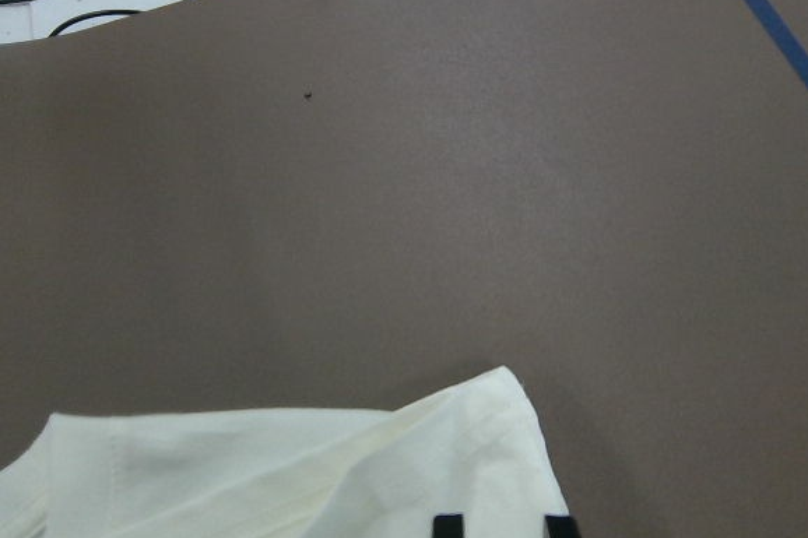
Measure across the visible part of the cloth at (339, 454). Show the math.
Physical size ~ 18.8 cm
Endpoints: (23, 454), (547, 454)
Size in pixels = 547 - 23 = 524 px
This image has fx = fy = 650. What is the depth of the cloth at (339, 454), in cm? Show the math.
Depth = focal length * physical size / size in pixels = 650 * 18.8 / 524 = 23.3 cm
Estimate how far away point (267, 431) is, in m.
0.23
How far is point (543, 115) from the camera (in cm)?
28.6
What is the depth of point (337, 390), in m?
0.24
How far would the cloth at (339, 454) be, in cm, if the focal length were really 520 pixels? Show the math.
Depth = focal length * physical size / size in pixels = 520 * 18.8 / 524 = 18.7 cm
